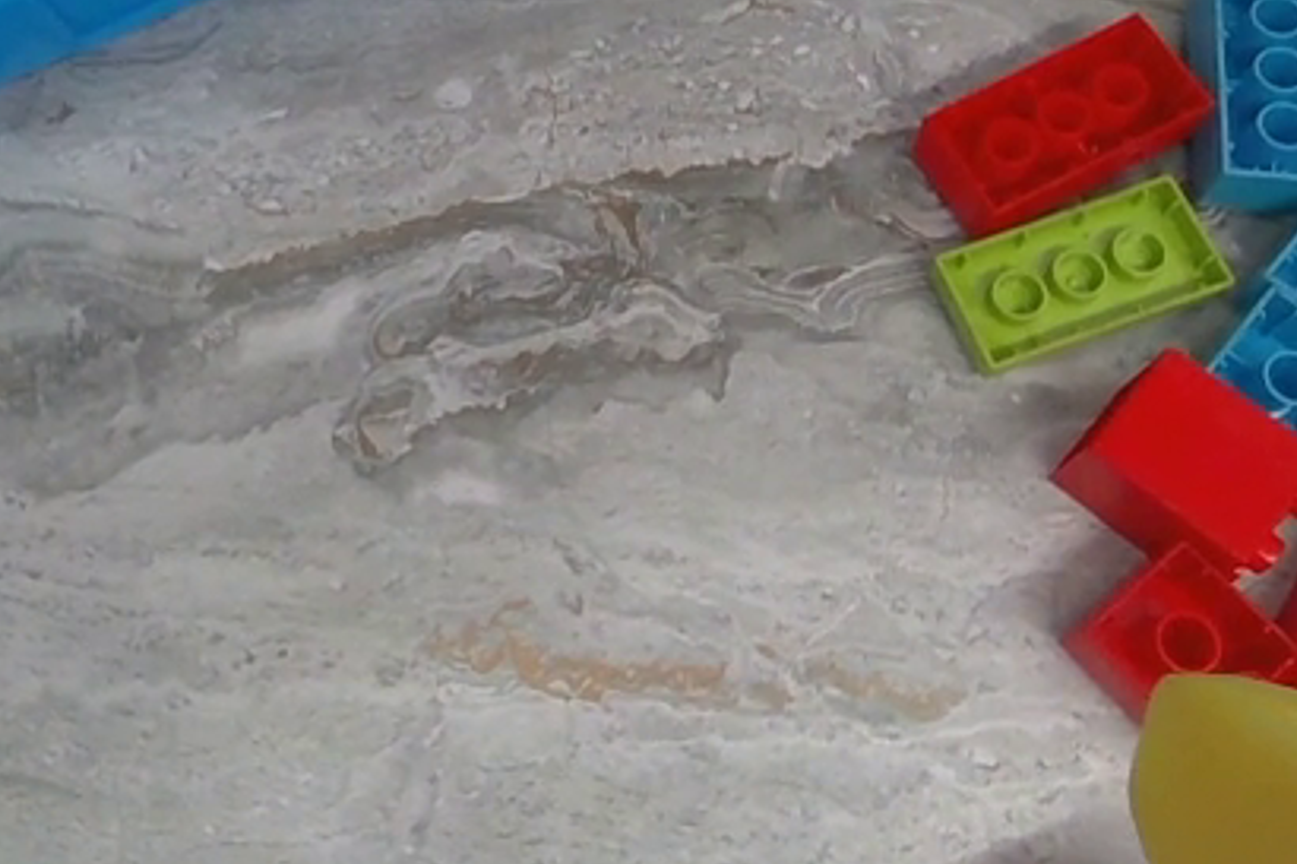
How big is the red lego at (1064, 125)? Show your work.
Physical size ≈ 7.0 cm
Edges: (933, 191), (1188, 64)
Apparent size = √((1188 − 933)² + (191 − 64)²) = 285 px
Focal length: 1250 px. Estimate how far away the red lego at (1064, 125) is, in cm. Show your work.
Depth = focal length × physical size ÷ apparent size = 1250 × 7.0 ÷ 285 = 30.7 cm
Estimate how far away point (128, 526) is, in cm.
32.4
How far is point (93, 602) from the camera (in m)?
0.317
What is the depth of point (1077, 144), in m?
0.310
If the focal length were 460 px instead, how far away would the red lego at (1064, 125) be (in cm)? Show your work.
Depth = focal length × physical size ÷ apparent size = 460 × 7.0 ÷ 285 = 11.3 cm
